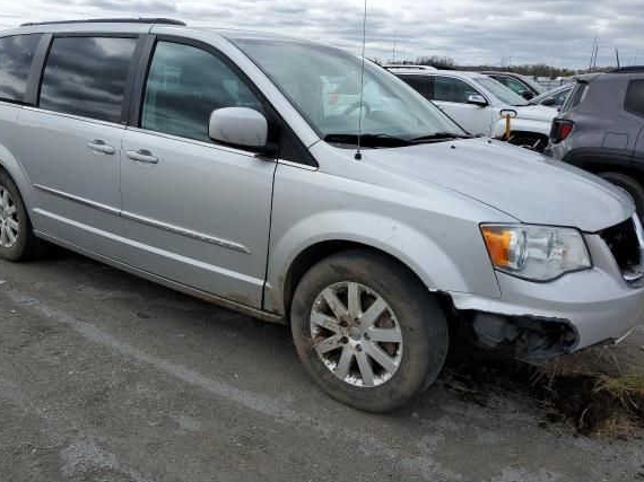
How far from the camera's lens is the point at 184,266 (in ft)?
11.9

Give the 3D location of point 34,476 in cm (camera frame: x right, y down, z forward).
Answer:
(-116, 95, 252)

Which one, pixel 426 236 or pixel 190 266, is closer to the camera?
pixel 426 236

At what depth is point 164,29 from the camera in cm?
379

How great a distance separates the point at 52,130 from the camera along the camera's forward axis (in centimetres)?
426

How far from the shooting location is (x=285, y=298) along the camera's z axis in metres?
3.29

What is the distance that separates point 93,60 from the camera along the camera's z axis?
4.13m

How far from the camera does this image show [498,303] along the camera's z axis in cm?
267

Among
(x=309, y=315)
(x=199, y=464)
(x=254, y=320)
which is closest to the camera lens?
(x=199, y=464)

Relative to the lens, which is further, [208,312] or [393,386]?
[208,312]

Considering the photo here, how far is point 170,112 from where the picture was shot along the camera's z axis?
12.0 feet

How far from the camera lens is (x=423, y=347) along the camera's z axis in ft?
9.25

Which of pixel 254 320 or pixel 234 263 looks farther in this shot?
pixel 254 320

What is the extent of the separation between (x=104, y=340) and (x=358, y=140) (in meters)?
1.95

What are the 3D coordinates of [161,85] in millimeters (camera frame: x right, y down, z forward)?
(-962, -932, 3741)

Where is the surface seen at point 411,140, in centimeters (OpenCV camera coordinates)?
(50, -56, 352)

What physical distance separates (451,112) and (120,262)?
882 cm

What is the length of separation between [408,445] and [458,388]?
637 millimetres

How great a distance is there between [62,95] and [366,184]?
2.55 metres

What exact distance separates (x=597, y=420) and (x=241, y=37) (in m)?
2.77

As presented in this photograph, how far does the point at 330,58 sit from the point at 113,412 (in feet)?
8.01

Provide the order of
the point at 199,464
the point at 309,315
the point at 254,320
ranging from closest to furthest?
the point at 199,464
the point at 309,315
the point at 254,320

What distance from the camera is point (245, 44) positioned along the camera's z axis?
140 inches
